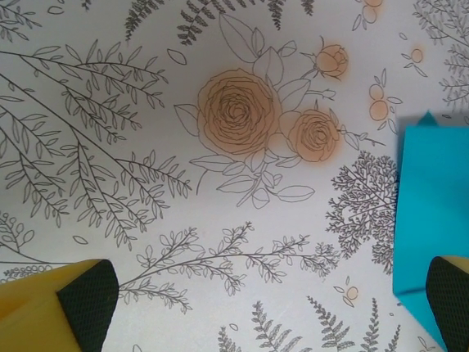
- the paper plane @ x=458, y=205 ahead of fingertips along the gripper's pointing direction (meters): 0.097
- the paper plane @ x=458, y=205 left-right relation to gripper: right
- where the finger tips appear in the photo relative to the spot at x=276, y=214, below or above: below
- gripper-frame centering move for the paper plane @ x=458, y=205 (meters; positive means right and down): (0.120, 0.043)
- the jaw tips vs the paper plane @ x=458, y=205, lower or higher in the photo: lower
